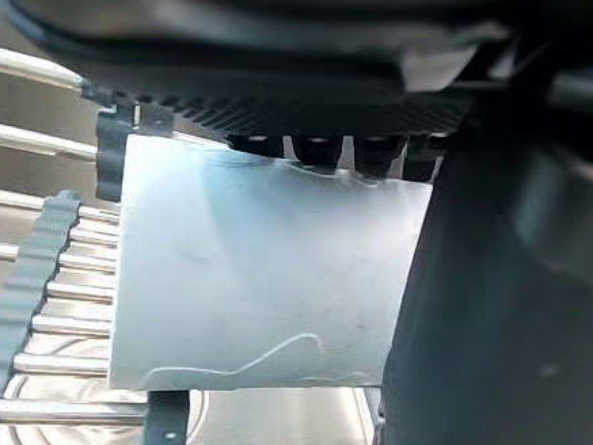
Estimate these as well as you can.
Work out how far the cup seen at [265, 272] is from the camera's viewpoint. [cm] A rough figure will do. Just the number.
8

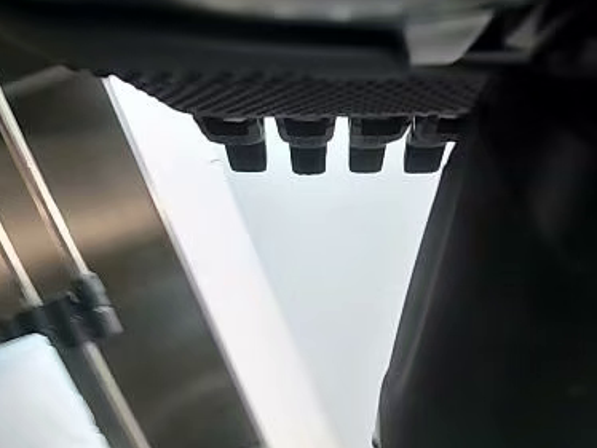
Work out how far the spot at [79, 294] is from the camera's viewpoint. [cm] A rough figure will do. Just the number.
26

